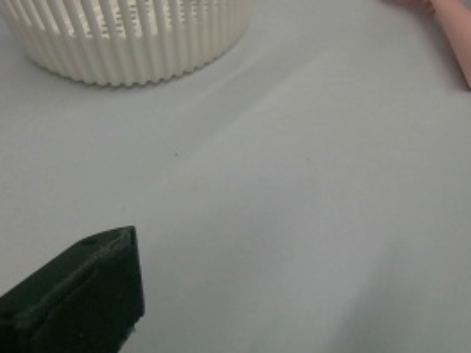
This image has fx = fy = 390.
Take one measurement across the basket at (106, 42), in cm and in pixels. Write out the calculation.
Real size ~ 11.5 cm
Opposite edges: (22, 43), (233, 43)
Size in the image = 233 - 22 = 211 px
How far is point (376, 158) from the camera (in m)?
0.21
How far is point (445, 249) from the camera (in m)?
0.18
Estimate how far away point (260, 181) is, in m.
0.19
